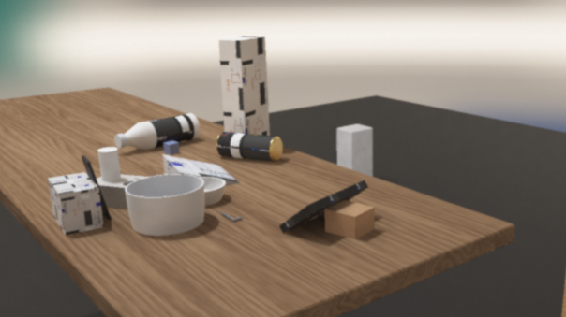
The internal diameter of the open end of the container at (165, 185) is 11.4 cm.
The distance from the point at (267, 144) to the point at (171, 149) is 23.4 cm.
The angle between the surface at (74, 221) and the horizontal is 90°.
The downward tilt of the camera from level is 16°.
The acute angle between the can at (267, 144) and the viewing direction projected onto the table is 63°.
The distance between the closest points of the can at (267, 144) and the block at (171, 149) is 10.3 cm.
